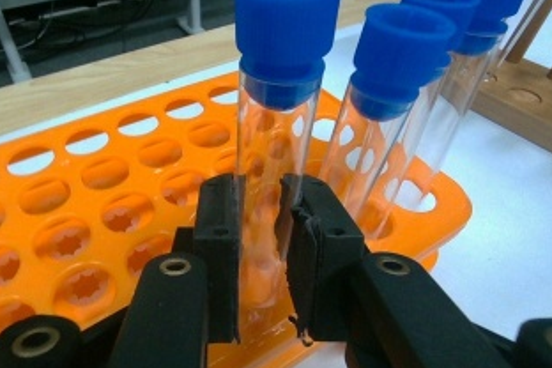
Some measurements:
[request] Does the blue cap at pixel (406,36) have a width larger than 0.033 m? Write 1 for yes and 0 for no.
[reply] 0
